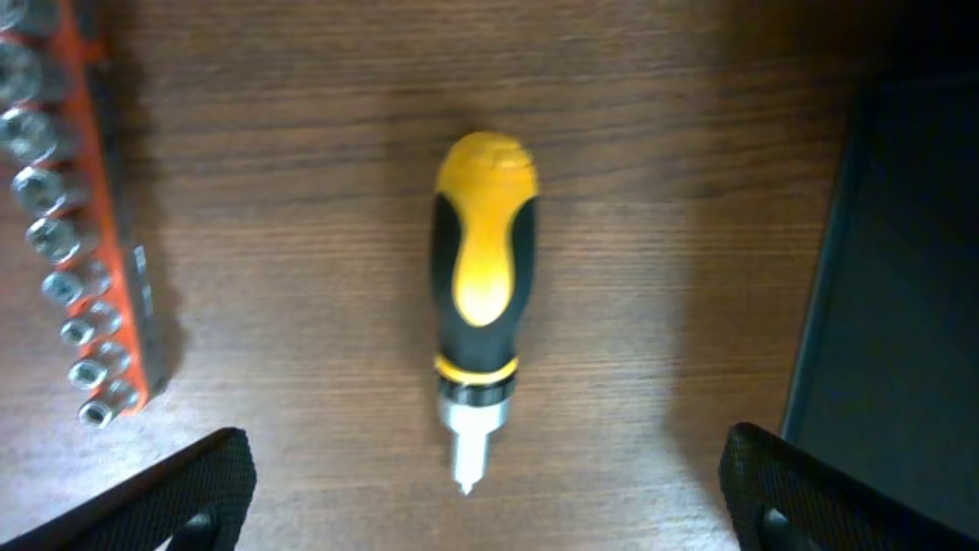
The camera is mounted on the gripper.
In this image, the depth of the handle at 487,176 is roughly one hundred nineteen millimetres.
The true width of the handle at 487,176 is twenty-six millimetres.
From one end to the other, the handle at 487,176 is roughly sixty-eight millimetres.
